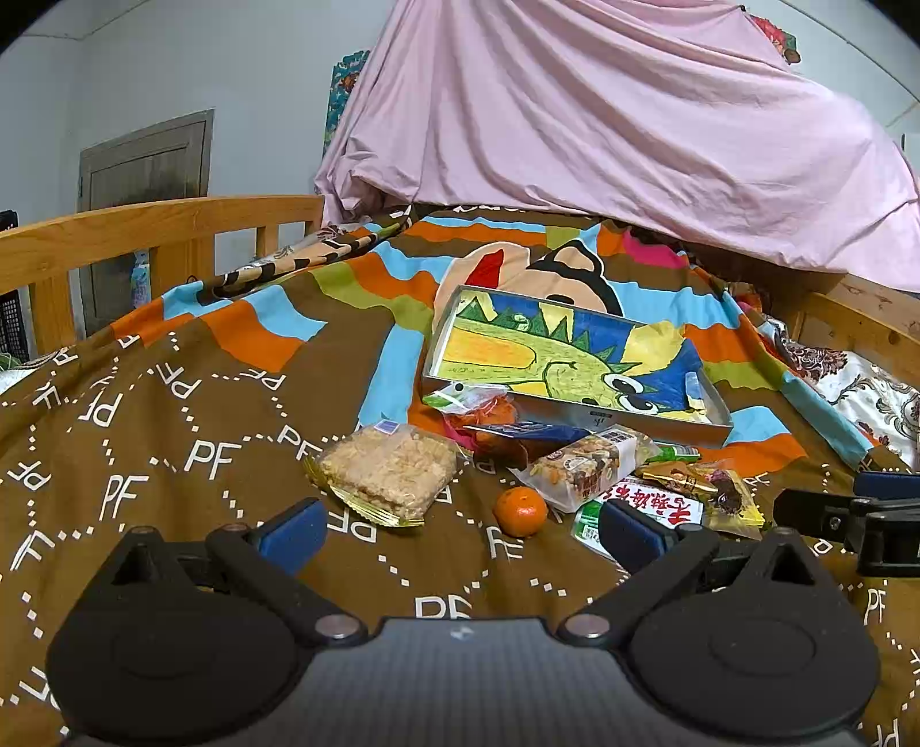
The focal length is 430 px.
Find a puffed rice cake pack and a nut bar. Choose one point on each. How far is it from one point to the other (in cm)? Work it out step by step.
Puffed rice cake pack: pixel (387, 468), depth: about 26.7 cm
Nut bar: pixel (586, 466), depth: about 29.6 cm
Difference across the image: about 13.7 cm
Depth difference = 29.6 - 26.7 = 2.9 cm
Total distance = sqrt(difference across the image^2 + depth difference^2) = sqrt(13.7^2 + 2.9^2) = 14.0 cm
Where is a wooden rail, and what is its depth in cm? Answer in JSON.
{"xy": [144, 230], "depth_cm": 36.0}
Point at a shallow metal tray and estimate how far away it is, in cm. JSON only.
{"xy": [661, 424], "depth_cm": 41.3}
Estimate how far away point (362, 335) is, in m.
0.44
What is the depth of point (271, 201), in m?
0.62
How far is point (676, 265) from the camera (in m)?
0.72
